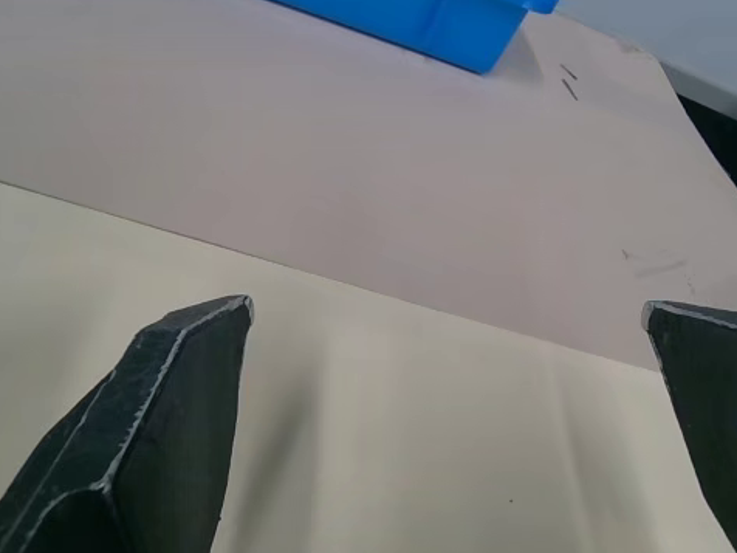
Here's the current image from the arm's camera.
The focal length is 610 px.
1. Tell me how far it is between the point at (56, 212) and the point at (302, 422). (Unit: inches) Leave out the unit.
3.5
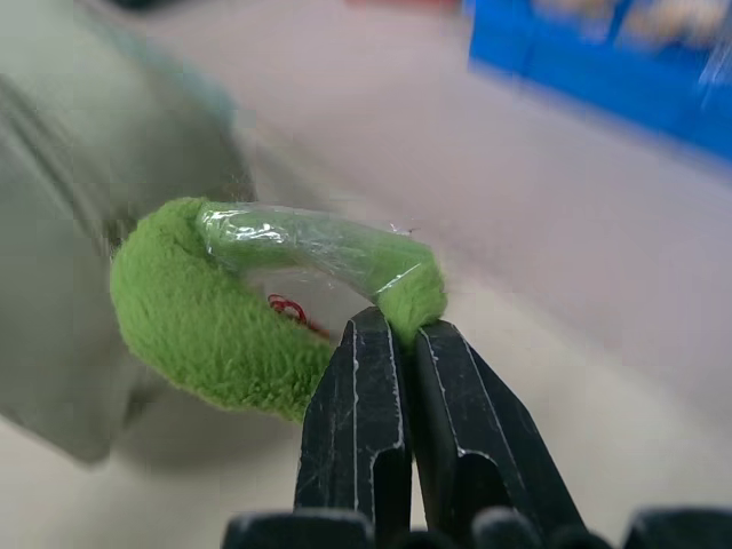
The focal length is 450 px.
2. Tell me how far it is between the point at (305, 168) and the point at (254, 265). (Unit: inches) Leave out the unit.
8.2
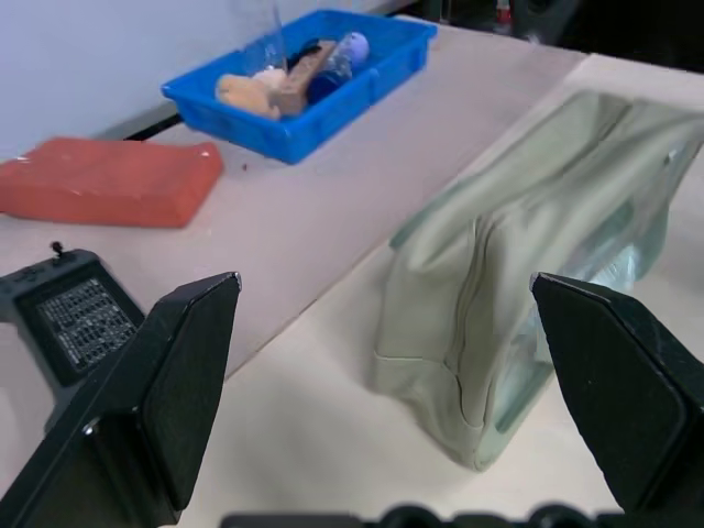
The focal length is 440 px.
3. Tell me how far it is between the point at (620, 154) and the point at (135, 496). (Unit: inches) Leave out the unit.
11.0
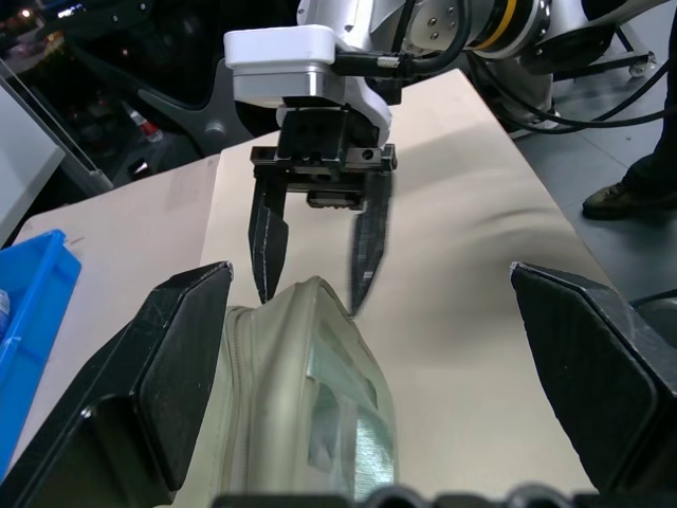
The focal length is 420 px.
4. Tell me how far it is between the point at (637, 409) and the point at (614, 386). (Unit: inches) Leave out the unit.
0.2
